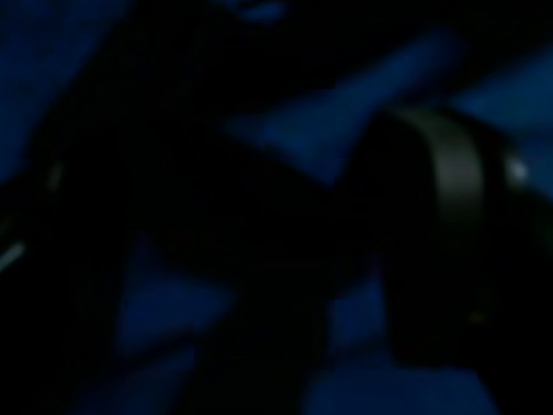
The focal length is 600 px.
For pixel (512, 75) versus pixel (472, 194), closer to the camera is pixel (472, 194).
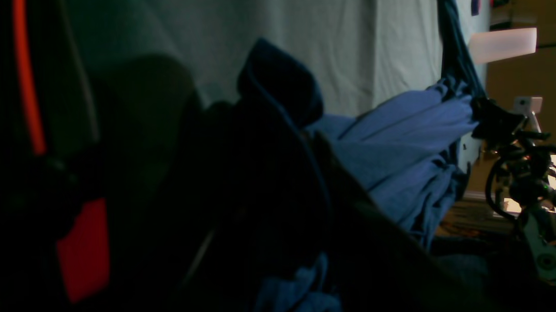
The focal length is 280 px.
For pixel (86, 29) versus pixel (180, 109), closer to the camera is pixel (86, 29).
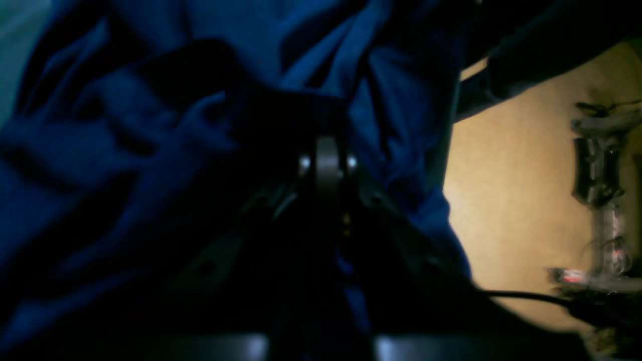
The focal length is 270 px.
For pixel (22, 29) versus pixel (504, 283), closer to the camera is pixel (22, 29).
